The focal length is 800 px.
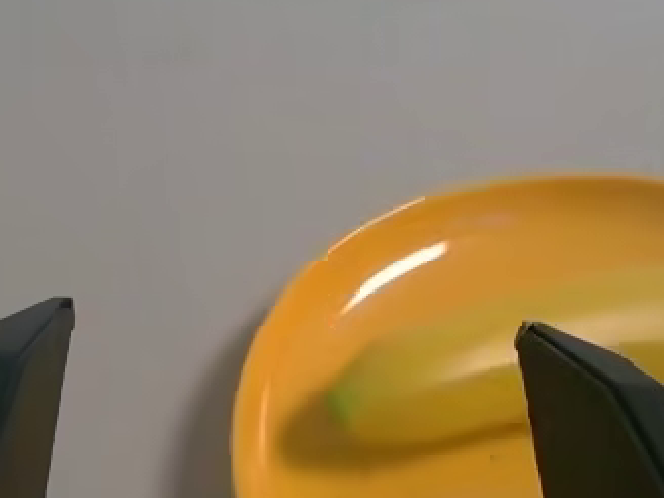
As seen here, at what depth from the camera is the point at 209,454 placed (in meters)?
0.215

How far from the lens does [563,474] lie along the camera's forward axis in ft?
0.371

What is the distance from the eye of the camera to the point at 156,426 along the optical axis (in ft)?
0.723

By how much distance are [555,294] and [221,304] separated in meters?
0.100

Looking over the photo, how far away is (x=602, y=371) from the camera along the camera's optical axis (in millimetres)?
107

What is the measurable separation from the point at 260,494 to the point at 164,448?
37 millimetres

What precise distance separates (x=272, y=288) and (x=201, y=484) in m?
0.071

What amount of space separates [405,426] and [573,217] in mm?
96

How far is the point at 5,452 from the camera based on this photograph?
85 mm

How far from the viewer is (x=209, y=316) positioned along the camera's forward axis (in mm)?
249

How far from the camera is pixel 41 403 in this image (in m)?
0.103

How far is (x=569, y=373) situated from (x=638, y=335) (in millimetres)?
103

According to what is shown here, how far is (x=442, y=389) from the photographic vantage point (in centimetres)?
19.9

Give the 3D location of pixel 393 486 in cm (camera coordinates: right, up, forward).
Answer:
(1.6, -6.2, 20.7)

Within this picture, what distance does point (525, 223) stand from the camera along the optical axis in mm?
259

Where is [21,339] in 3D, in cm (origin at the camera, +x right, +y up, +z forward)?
(-4.1, -1.2, 10.1)

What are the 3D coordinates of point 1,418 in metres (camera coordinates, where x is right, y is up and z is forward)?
(-0.038, -0.019, 0.087)
